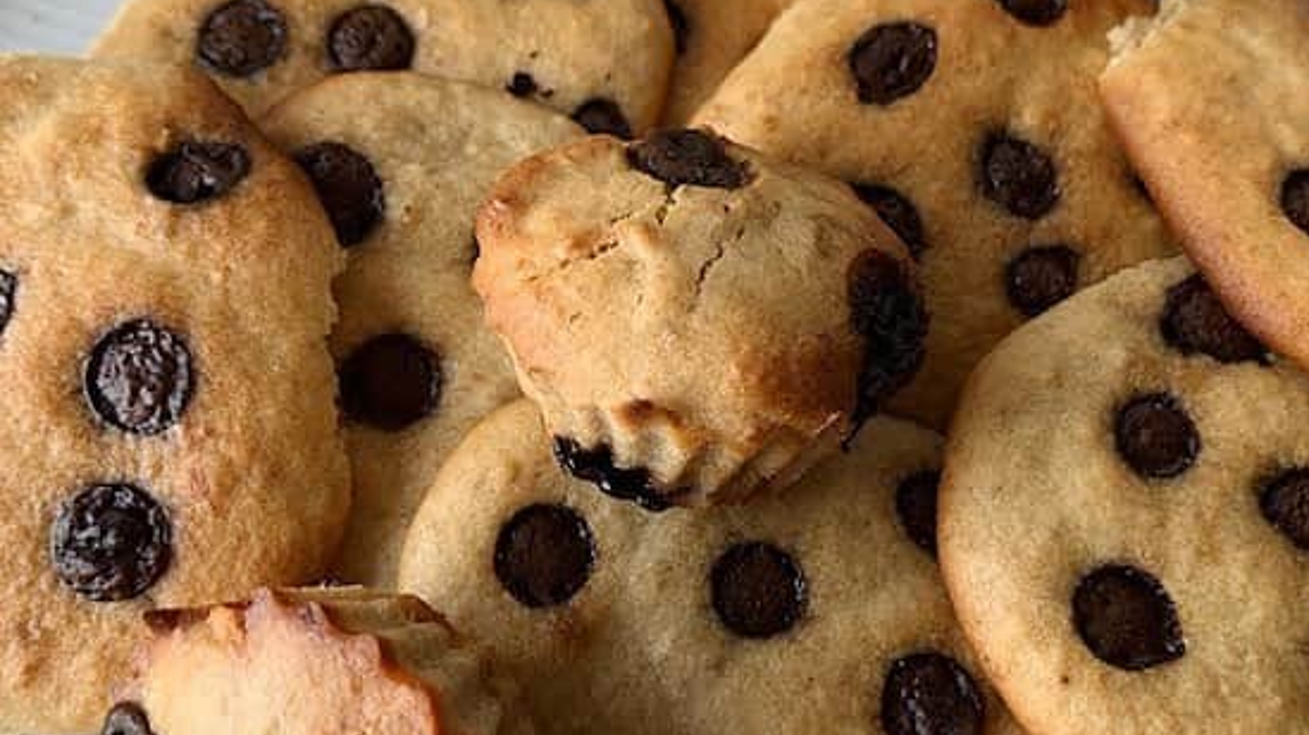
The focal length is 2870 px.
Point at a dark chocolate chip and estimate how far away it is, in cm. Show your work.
Position in the image: (885, 328)
Endpoints: (861, 425), (883, 251)
Apparent size = sqrt((883 - 861)^2 + (425 - 251)^2) = 175 px
Physical size: about 2.0 cm
Distance = focal length * physical size / apparent size = 2870 * 2.0 / 175 = 32.8 cm
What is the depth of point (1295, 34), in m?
0.373
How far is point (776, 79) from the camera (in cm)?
37.2
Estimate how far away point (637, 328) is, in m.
0.315
